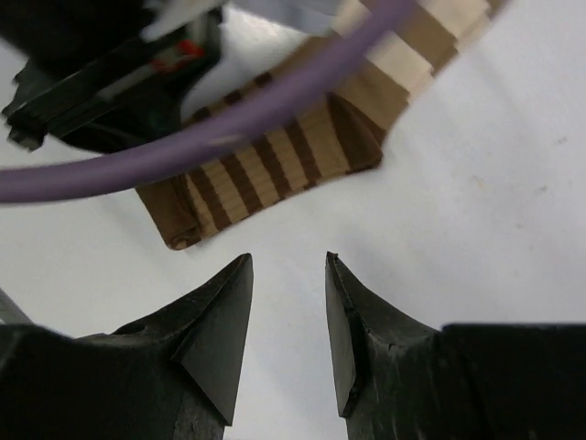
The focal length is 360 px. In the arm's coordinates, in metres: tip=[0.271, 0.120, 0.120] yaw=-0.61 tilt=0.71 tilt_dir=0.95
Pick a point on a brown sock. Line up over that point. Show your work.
Brown sock: at (334, 139)
Going straight down, the gripper lands at: (293, 217)
Offset right in the image ≈ 0.030 m
Offset up in the image ≈ 0.055 m
Image right, in the arm's axes = (cos(yaw), sin(yaw)) = (cos(-0.61), sin(-0.61)) = (0.820, -0.573)
Image up, in the arm's axes = (-sin(yaw), cos(yaw)) = (0.573, 0.820)
Move = offset right × image right + offset up × image up = 0.030 × (0.820, -0.573) + 0.055 × (0.573, 0.820) = (0.056, 0.028) m
Target = tip + move = (0.271, 0.120) + (0.056, 0.028) = (0.327, 0.148) m
Distance to move = √(0.056² + 0.028²) = 0.063 m
Lined up already (within 0.02 m)? 0.063 ≥ 0.02, so no
